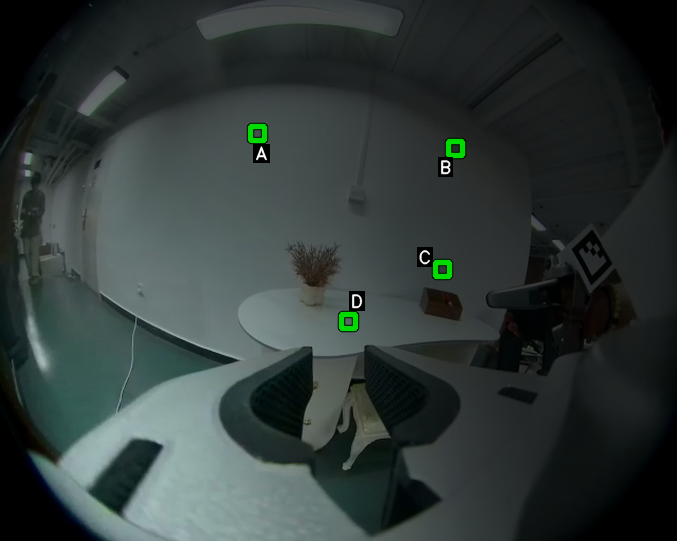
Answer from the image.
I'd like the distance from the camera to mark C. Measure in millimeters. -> 1030
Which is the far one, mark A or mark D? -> mark A
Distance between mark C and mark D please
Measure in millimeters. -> 875
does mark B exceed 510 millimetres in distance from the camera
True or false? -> true
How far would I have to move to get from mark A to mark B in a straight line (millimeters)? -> 1484
